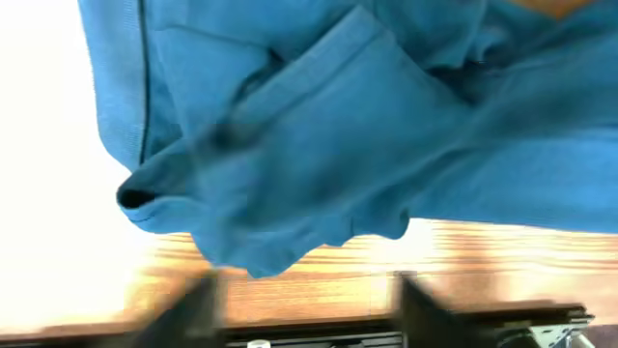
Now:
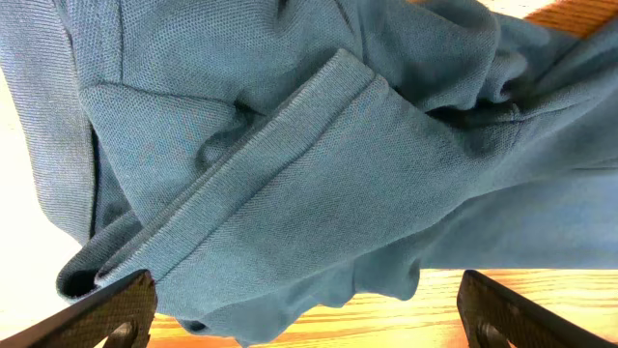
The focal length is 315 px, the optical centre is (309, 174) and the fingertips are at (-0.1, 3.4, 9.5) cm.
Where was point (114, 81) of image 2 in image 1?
[182, 25]
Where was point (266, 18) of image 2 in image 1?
out of view
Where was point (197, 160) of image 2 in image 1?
[237, 94]
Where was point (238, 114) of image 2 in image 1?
[270, 60]
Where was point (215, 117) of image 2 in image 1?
[254, 58]
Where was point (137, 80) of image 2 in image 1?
[200, 25]
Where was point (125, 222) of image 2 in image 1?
[171, 151]
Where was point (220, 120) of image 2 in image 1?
[257, 61]
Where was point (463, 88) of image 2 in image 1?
[453, 50]
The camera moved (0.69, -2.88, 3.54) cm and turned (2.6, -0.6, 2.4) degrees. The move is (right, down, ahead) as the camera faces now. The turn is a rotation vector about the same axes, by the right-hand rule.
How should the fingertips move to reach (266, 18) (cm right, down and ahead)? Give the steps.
In image 1: out of view, so can't triangulate
Estimated depth: about 13.5 cm
Right of the camera = (x - centre x) * depth / focal length = (266 - 309) * 13.5 / 315 = -1.8 cm
Down from the camera = (y - centre y) * depth / focal length = (18 - 174) * 13.5 / 315 = -6.7 cm
From the fingertips = (right, down, depth) - fingertips = (-1.8, -6.7, 13.5) - (-0.1, 3.4, 9.5) = (-1.7, -10.1, 4.0) cm
Would the fingertips close on that exact spot? no
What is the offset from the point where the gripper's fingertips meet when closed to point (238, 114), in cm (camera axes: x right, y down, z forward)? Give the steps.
In image 1: (270, 60)
Lens distortion: small
Corrected for the turn = (270, 60) rotated by (-2.6, 0.6, -2.4) degrees = (270, 78)
Shift in y = 78 - 114 = -36 px
Pixels from centre = 78 - 174 = -96 px
Depth = (focal length * move down - pixels from centre * move ahead) / shift = (315 * (-2.88) - (-96) * 3.54) / (-36) = (-907.2 - (-339.84)) / (-36) = -567.36 / (-36) = 15.8 cm
Right of the camera = (x - centre x) * depth / focal length = (238 - 309) * 15.8 / 315 = -3.6 cm
Down from the camera = (y - centre y) * depth / focal length = (114 - 174) * 15.8 / 315 = -3.0 cm
From the fingertips = (right, down, depth) - fingertips = (-3.6, -3.0, 15.8) - (-0.1, 3.4, 9.5) = (-3.5, -6.4, 6.3) cm
Would the fingertips close on that exact spot? no
